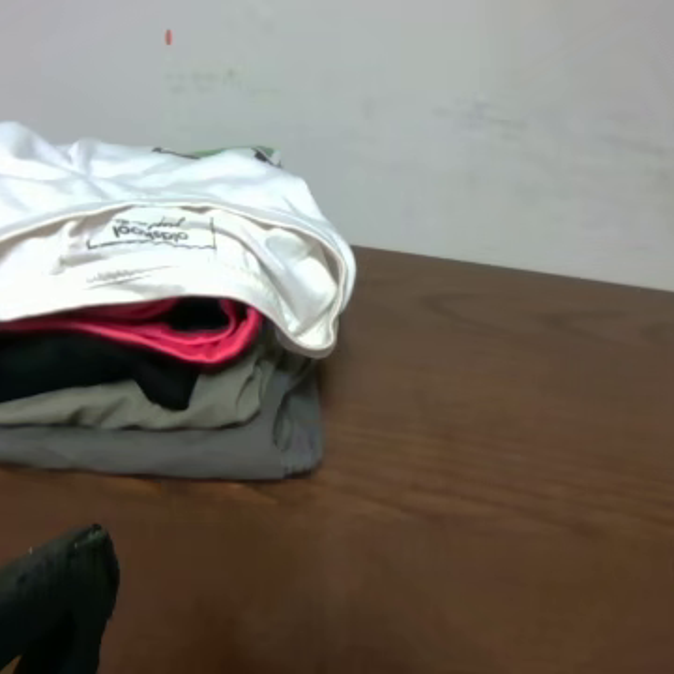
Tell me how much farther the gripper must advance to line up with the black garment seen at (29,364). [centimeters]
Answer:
approx. 18.1 centimeters
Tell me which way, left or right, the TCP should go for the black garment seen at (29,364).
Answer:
left
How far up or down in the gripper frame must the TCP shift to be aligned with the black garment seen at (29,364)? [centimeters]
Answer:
6.5 centimeters down
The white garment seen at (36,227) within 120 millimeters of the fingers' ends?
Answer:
no
